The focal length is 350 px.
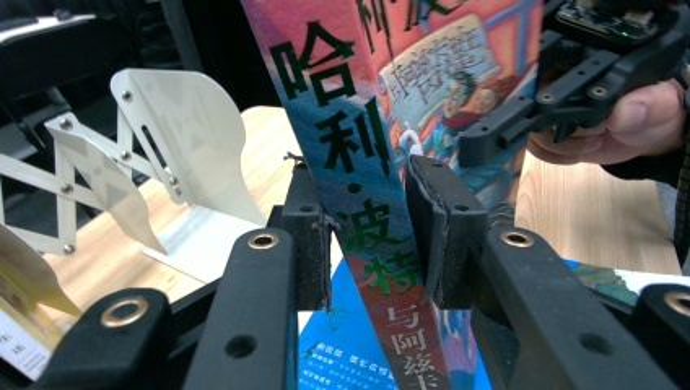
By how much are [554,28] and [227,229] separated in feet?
1.119

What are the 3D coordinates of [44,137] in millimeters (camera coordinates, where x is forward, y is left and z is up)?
(1313, 1127, 218)

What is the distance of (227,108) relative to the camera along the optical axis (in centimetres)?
29.6

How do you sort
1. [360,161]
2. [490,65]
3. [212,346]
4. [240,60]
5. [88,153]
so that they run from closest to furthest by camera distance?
[212,346] → [360,161] → [490,65] → [88,153] → [240,60]

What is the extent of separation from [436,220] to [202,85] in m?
0.273

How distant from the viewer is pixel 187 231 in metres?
0.397

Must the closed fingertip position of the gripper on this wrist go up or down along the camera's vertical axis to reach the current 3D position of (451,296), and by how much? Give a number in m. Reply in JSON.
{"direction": "down", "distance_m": 0.023}

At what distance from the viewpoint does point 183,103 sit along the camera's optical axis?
12.68 inches

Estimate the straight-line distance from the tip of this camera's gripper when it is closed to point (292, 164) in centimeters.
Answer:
38.4

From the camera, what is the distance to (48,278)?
26.6 cm

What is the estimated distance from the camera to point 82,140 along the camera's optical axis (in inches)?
10.84

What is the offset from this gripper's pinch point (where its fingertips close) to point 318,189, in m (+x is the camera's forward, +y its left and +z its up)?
(-0.027, 0.016, 0.003)

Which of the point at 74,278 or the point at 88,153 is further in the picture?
the point at 74,278

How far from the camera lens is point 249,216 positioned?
388 mm

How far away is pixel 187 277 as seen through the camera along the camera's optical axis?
0.346 metres

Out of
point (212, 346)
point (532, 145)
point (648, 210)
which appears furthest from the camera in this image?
point (648, 210)

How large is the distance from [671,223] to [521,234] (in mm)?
362

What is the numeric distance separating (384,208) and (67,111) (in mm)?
1932

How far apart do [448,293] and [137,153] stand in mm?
412

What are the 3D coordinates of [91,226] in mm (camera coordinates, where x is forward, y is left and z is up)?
(432, 312, -39)

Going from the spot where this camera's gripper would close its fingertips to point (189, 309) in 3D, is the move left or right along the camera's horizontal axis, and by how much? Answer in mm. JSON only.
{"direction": "left", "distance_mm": 40}

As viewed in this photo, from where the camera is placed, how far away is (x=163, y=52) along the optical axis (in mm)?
1679

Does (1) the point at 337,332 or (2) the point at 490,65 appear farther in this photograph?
(1) the point at 337,332

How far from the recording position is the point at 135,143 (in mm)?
391

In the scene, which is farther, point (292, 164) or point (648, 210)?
point (292, 164)

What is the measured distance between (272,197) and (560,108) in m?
0.327

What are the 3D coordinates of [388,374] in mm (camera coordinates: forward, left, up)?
(225, -28, -115)
